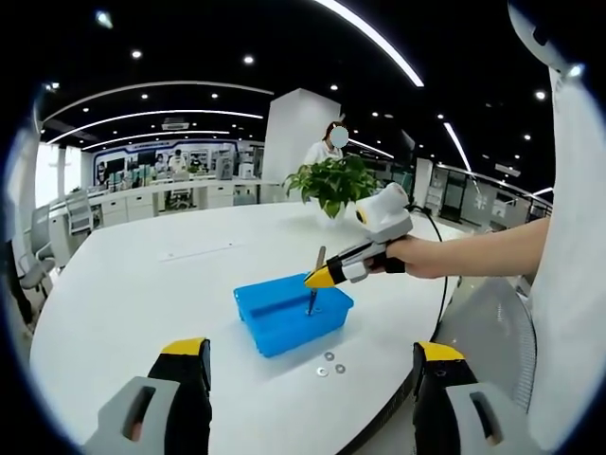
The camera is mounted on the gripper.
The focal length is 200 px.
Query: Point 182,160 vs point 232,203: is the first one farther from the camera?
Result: Yes
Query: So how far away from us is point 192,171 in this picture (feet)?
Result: Roughly 12.9 ft
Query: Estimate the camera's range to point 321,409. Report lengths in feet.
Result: Roughly 0.6 ft
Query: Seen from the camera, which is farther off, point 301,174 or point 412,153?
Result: Point 412,153
